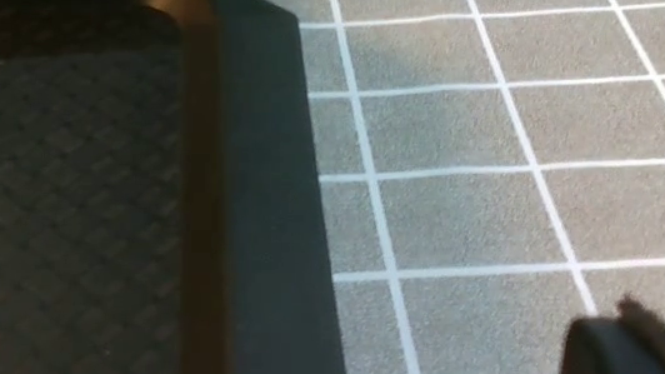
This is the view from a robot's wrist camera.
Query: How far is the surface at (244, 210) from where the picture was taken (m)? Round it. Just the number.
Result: 0.29
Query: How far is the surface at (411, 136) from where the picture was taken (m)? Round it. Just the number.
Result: 0.37
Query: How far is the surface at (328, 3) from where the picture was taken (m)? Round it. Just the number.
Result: 0.43
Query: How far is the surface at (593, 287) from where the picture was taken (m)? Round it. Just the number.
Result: 0.33
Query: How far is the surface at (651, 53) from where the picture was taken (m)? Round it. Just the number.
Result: 0.41
